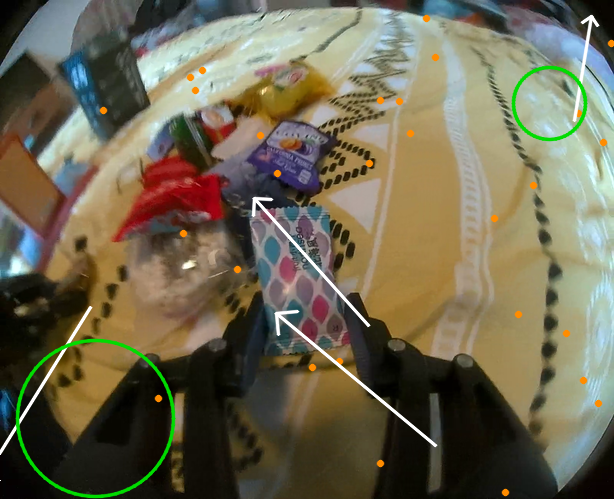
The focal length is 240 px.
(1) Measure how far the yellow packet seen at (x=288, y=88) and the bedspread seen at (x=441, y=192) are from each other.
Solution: 6.5 inches
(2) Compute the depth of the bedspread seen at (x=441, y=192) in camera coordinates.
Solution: 5.6 inches
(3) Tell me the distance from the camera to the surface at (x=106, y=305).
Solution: 5.2 inches
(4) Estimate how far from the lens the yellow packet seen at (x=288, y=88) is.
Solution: 7.4 inches
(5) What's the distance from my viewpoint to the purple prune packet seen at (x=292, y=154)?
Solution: 5.8 inches
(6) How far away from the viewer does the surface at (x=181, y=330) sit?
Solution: 4.7 inches
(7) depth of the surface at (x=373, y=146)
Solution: 6.7 inches
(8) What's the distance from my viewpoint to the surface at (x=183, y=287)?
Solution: 4.6 inches
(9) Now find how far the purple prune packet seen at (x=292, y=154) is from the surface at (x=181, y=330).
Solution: 5.2 inches
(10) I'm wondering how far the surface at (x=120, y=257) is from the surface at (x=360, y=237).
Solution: 7.3 inches
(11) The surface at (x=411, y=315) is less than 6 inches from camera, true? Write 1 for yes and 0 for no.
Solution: 1
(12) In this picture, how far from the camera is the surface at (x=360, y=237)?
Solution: 5.3 inches
